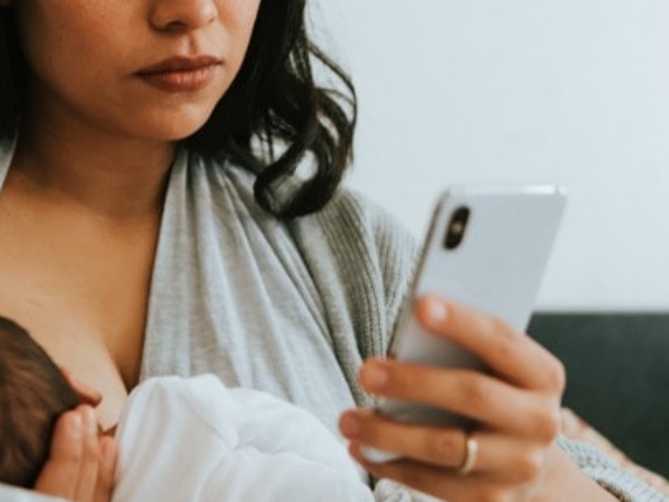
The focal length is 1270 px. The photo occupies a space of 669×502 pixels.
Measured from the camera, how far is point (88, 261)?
1.10m

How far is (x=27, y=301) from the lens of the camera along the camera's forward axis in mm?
1016

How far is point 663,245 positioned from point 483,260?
1.06 m

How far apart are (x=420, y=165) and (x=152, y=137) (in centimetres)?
55

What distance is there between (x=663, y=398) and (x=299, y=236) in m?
0.71

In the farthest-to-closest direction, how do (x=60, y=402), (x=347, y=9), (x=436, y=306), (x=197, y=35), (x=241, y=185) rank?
(x=347, y=9), (x=241, y=185), (x=197, y=35), (x=60, y=402), (x=436, y=306)

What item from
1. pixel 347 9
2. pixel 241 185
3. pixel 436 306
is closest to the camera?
pixel 436 306

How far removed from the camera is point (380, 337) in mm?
1092

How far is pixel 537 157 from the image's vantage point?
1581 millimetres

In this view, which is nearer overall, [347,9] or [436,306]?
[436,306]

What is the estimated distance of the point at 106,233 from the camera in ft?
3.70

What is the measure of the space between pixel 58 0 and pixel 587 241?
0.85 m

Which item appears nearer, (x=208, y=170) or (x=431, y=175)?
(x=208, y=170)

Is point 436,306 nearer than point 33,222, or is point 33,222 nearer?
point 436,306

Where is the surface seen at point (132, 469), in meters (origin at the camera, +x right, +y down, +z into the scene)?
(-0.13, 0.14, 0.81)

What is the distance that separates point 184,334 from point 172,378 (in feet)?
0.65

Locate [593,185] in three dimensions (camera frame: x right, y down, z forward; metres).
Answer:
(0.33, -0.08, 1.62)

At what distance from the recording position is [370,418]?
0.68 m

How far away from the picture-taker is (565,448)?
104cm

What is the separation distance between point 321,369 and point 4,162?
328 mm

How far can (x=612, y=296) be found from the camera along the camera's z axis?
1.65 meters

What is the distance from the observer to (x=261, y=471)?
0.80 meters

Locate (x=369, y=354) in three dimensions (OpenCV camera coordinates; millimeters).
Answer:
(30, 89, 1094)
